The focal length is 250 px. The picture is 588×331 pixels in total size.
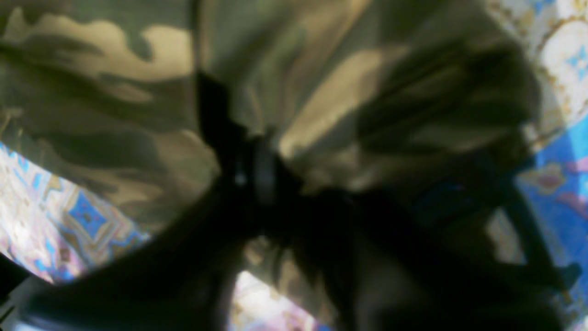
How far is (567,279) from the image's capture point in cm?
9.3

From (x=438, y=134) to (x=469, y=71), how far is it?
0.075ft

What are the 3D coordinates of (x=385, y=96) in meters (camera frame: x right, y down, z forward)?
(0.033, -0.025, 0.091)

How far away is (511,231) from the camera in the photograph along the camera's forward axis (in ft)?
0.30

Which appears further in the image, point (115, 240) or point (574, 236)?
point (115, 240)

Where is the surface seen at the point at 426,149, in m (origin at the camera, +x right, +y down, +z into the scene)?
(0.049, -0.006, 0.093)

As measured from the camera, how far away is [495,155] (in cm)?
8.8

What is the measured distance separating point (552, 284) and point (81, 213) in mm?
266

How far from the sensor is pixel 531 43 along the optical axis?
80mm

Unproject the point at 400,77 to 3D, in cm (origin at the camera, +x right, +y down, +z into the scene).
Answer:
(3.8, -3.1, 8.9)

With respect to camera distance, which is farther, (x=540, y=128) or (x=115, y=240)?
(x=115, y=240)

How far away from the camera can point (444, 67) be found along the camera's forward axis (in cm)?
8.6

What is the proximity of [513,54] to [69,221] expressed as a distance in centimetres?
27.3

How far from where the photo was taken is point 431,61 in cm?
8.6

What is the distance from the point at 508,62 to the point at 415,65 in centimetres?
2.8

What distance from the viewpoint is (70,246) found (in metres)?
0.20

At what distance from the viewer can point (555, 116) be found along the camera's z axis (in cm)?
8.1

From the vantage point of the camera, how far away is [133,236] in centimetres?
17.1
